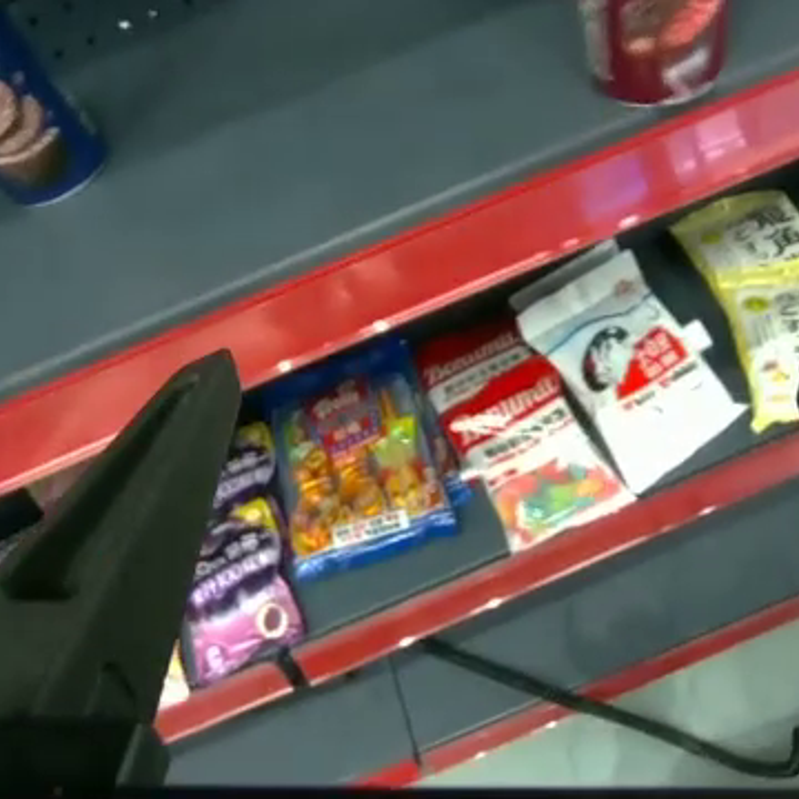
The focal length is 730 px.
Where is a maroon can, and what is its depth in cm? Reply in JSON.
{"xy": [655, 41], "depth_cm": 31.7}
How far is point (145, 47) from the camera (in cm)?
51.2
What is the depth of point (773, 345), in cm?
71.2
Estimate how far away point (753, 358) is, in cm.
71.1
